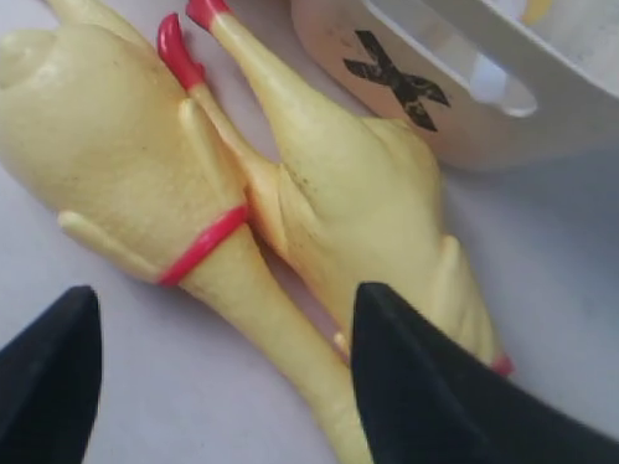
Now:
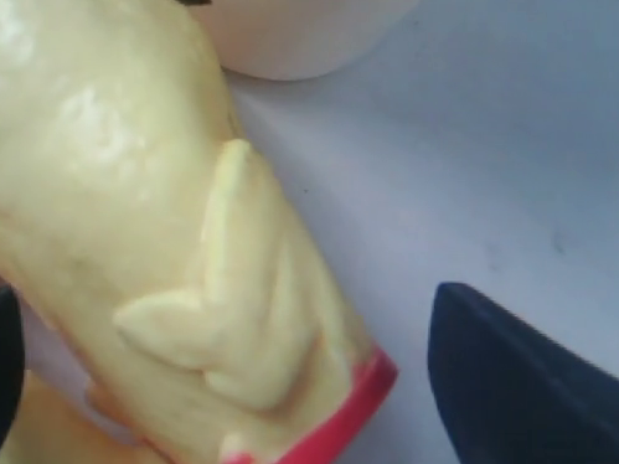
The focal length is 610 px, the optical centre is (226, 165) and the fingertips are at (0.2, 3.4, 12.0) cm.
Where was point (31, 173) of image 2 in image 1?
[350, 240]
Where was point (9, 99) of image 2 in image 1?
[347, 205]
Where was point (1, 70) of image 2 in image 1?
[345, 191]
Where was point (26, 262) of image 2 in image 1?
[331, 275]
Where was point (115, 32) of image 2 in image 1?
[400, 177]
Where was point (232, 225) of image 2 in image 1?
[449, 287]
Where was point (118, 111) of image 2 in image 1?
[399, 221]
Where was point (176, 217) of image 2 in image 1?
[421, 277]
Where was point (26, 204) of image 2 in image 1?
[344, 252]
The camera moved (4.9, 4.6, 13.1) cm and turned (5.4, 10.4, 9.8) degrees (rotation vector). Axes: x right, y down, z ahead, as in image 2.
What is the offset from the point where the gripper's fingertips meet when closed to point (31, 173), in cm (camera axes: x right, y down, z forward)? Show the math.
Same point in image 1: (350, 240)
Lens distortion: small
Without the rotation = (350, 240) rotated by (-5.4, -10.4, -9.8) degrees = (255, 284)
Shift in x = 255 - 31 = 224 px
Pixels from centre = 255 - 226 = 29 px
Depth = (focal length · move right - pixels from centre · move ahead) / shift = (610 · 4.9 - 29 · 13.1) / 224 = (2989 - 379.9) / 224 = 2609.1 / 224 = 11.6 cm
Right of the camera = (x - centre x) · depth / focal length = (31 - 226) · 11.6 / 610 = -3.7 cm
Down from the camera = (y - centre y) · depth / focal length = (173 - 165) · 11.6 / 610 = 0.2 cm
From the fingertips = (right, down, depth) - fingertips = (-3.7, 0.2, 11.6) - (0.2, 3.4, 12.0) = (-3.9, -3.2, -0.4) cm
Between the fingers? no
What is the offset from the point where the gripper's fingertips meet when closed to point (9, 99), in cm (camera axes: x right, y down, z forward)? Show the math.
Same point in image 1: (347, 205)
Lens distortion: small
Without the rotation = (347, 205) rotated by (-5.4, -10.4, -9.8) degrees = (246, 250)
Shift in x = 246 - 9 = 237 px
Pixels from centre = 246 - 226 = 20 px
Depth = (focal length · move right - pixels from centre · move ahead) / shift = (610 · 4.9 - 20 · 13.1) / 237 = (2989 - 262) / 237 = 2727 / 237 = 11.5 cm
Right of the camera = (x - centre x) · depth / focal length = (9 - 226) · 11.5 / 610 = -4.1 cm
Down from the camera = (y - centre y) · depth / focal length = (99 - 165) · 11.5 / 610 = -1.2 cm
From the fingertips = (right, down, depth) - fingertips = (-4.1, -1.2, 11.5) - (0.2, 3.4, 12.0) = (-4.3, -4.6, -0.5) cm
Between the fingers? no
